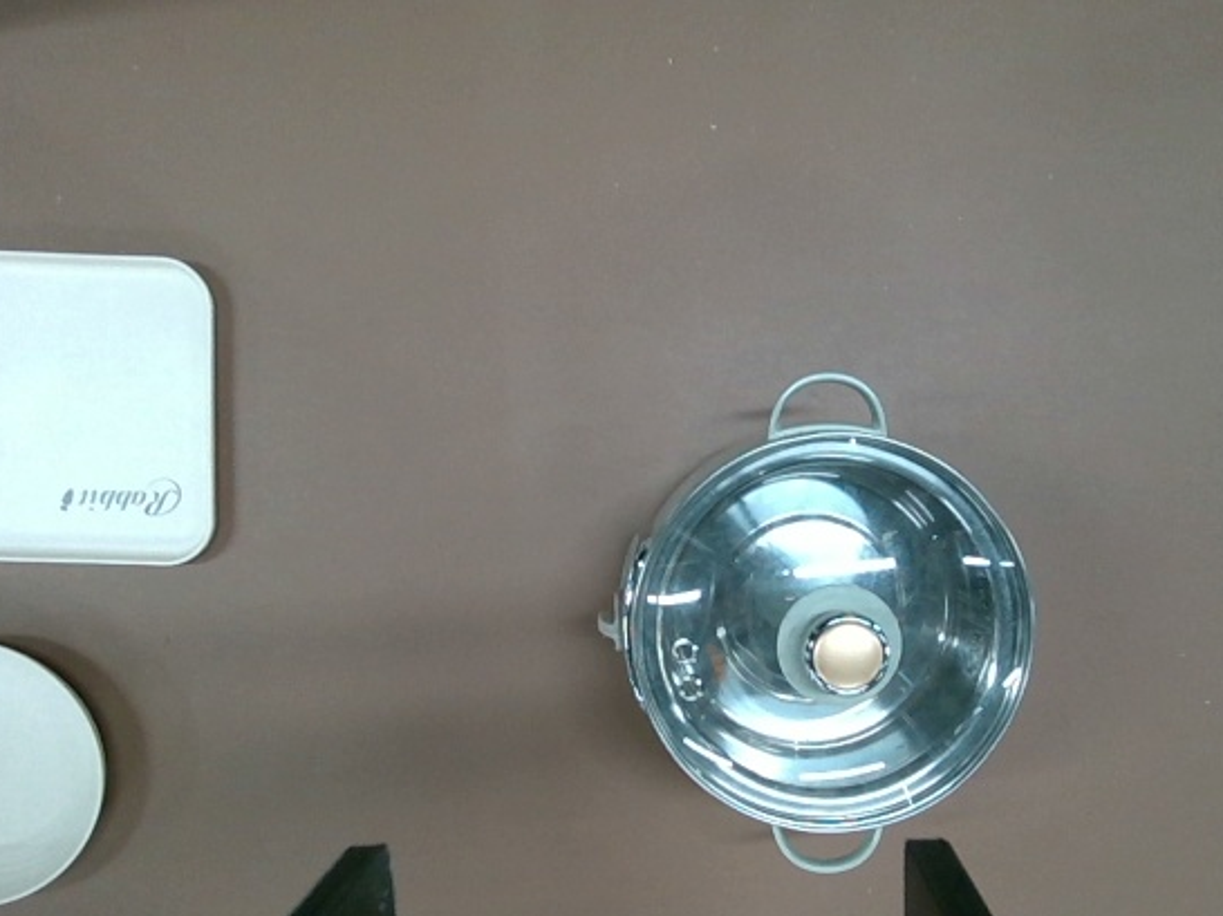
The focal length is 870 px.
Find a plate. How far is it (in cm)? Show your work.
Location: (25, 776)
Opposite edges: (45, 666), (45, 885)
Size in the image = 885 - 666 = 219 px
True size ≈ 16.1 cm
Depth = focal length · true size / size in the image = 870 · 16.1 / 219 = 64.0 cm
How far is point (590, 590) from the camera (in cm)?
64.3
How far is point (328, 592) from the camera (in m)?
0.640
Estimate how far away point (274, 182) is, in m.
0.615
